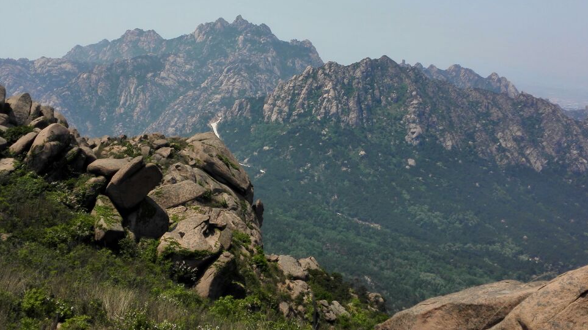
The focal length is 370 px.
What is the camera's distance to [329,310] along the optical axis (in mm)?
27439

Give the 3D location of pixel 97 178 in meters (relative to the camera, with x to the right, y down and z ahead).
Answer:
(-12.33, 0.82, 22.69)

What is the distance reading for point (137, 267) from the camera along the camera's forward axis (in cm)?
1870

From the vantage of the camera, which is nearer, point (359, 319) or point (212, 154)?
point (359, 319)

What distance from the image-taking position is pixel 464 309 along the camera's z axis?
14018 mm

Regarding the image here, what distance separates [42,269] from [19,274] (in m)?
1.45

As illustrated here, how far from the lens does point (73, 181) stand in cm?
2264

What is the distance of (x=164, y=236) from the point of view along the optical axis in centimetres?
2185

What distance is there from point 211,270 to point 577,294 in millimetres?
15777

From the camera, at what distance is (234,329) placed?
12.8 metres

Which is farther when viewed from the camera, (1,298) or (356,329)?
(356,329)

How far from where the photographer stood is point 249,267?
2549cm

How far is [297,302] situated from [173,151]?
2022 cm

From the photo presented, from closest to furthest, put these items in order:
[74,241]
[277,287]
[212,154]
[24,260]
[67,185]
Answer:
[24,260] < [74,241] < [67,185] < [277,287] < [212,154]

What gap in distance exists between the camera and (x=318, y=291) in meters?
30.2

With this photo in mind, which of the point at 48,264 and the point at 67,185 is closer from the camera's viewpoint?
the point at 48,264

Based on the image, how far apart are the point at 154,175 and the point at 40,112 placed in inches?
855

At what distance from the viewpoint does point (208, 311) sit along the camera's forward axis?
15739mm

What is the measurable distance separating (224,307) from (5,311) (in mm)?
8884

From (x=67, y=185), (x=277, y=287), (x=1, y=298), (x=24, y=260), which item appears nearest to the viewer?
(x=1, y=298)

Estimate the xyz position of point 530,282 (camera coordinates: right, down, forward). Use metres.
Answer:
(9.24, 4.59, 15.41)

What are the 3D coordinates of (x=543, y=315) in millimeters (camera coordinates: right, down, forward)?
(6961, 4189, 11073)

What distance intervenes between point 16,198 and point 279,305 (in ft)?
53.0
